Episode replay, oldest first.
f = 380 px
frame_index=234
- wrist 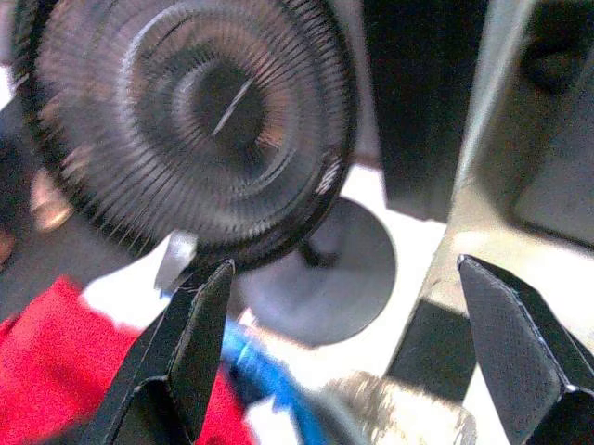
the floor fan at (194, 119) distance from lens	37.7cm
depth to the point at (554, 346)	7.2cm
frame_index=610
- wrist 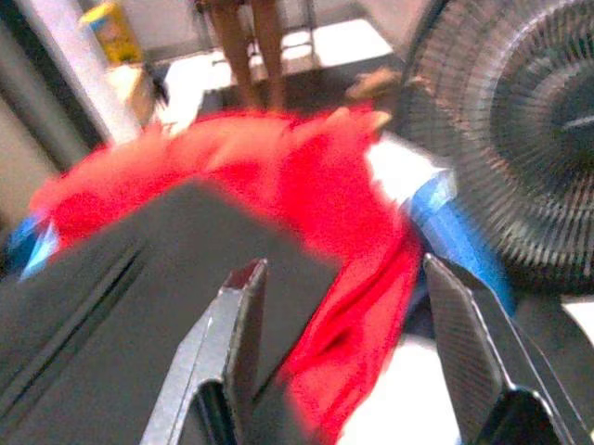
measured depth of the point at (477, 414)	7.3cm
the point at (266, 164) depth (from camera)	25.8cm
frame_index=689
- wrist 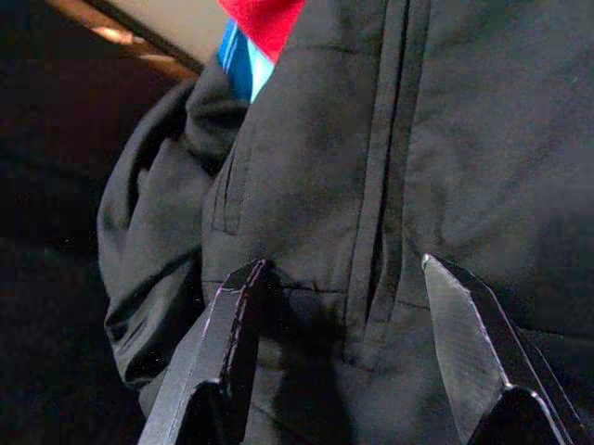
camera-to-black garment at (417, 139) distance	10.8cm
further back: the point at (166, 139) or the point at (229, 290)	The point at (166, 139)
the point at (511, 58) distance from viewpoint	9.9cm
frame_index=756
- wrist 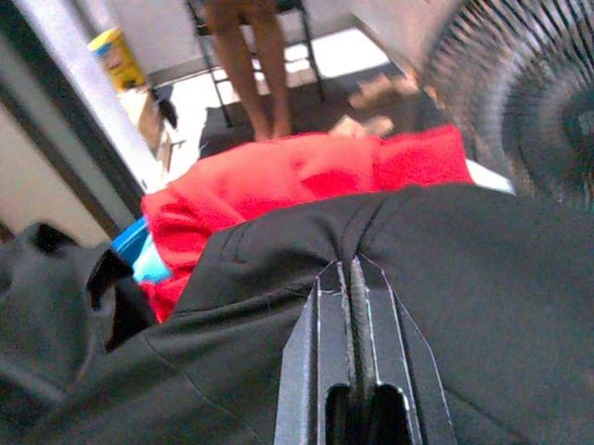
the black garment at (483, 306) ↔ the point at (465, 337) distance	1.1cm
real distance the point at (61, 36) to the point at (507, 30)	100.8cm
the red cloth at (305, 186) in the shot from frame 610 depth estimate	25.4cm
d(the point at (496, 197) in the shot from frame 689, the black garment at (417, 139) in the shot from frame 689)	2.7cm
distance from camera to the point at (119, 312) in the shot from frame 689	12.8cm
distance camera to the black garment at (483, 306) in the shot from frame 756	9.7cm
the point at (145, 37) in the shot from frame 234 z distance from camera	34.1cm
